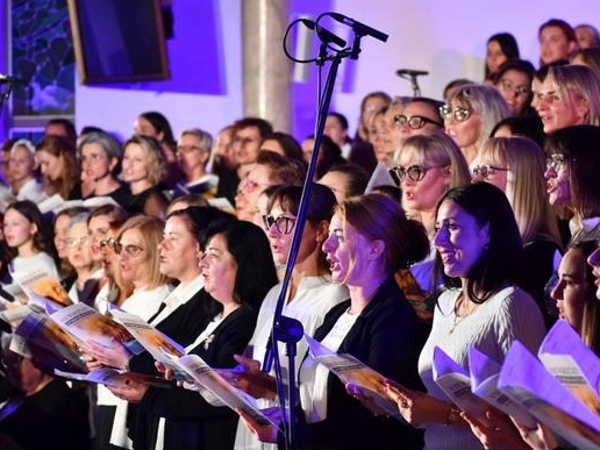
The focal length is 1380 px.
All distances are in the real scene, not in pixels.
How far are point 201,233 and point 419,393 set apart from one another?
1534 mm

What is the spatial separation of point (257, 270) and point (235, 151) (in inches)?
98.7

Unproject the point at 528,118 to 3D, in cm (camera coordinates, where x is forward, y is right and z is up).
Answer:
(501, 82, 39)

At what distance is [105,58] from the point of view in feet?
37.3

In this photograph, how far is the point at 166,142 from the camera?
845 cm

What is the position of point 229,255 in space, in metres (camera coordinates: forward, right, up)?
(4.59, -0.23, -0.10)

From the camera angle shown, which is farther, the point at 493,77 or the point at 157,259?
the point at 493,77

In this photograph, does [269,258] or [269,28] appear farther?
[269,28]

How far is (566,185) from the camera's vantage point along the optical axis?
154 inches

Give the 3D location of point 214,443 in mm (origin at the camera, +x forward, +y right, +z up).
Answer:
(4591, -285, -729)

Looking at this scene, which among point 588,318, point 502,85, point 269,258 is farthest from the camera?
point 502,85

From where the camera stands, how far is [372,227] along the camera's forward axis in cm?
394

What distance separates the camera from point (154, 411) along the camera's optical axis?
14.8ft

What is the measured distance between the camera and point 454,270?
142 inches

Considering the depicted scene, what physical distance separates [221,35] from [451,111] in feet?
20.1

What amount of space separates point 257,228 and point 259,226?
0.16 m

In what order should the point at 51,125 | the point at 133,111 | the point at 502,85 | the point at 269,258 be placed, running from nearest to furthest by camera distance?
the point at 269,258 < the point at 502,85 < the point at 51,125 < the point at 133,111

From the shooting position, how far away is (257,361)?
13.4ft

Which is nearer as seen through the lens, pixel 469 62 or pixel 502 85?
pixel 502 85

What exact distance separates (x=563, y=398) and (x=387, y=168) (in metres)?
3.00

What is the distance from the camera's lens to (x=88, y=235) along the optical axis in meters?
6.26

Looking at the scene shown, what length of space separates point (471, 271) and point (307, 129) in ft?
23.8

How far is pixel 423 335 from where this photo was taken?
12.6ft
